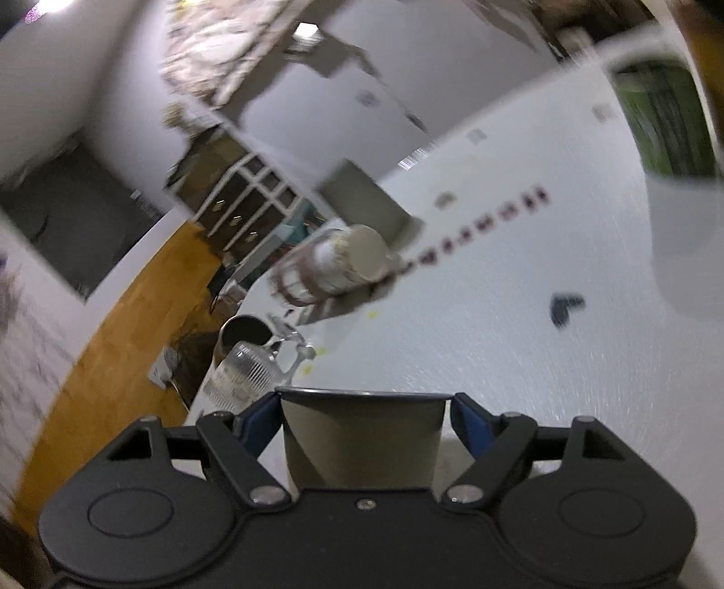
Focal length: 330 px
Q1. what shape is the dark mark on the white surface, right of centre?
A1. a heart

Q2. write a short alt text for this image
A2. A tilted view of a room shows a black gripper at a white surface with several containers on it.

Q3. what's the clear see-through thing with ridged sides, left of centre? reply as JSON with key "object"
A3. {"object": "clear ridged container"}

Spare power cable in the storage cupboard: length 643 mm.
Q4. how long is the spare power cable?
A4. The spare power cable is 643 mm long.

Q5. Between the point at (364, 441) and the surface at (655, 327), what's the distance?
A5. around 15.6 cm

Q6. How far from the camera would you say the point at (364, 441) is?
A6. around 11.5 cm

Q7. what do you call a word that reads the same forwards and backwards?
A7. a palindrome

